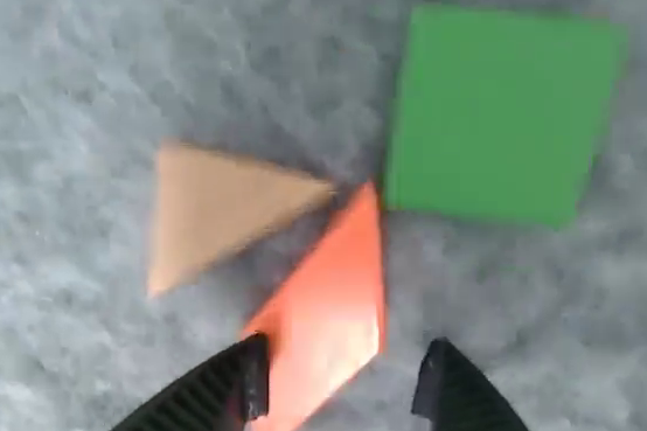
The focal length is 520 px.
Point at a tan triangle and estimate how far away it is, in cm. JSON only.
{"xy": [217, 209], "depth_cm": 11.6}
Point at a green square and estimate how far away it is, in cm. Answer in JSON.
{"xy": [496, 115], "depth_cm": 10.1}
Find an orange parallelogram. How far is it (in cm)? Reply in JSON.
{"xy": [321, 318], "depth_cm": 11.0}
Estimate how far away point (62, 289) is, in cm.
12.9
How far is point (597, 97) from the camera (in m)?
0.099
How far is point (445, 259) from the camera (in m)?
0.120
